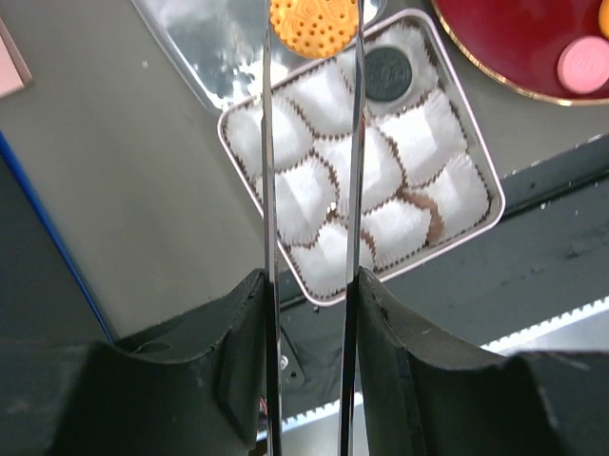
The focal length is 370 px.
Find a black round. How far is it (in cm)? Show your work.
Pixel: (387, 66)
Endpoints: (388, 47), (388, 101)
Size in the image = 101 − 47 = 54 px
Real size ≈ 4.4 cm
Distance = focal length × real size ÷ size in the image = 370 × 4.4 ÷ 54 = 30.1 cm
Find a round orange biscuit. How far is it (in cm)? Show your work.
Pixel: (316, 28)
Endpoints: (274, 29), (356, 29)
Size in the image = 356 − 274 = 82 px
Real size ≈ 4.1 cm
Distance = focal length × real size ÷ size in the image = 370 × 4.1 ÷ 82 = 18.5 cm
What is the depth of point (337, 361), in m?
0.383
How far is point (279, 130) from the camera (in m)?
0.314
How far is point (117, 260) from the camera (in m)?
0.368
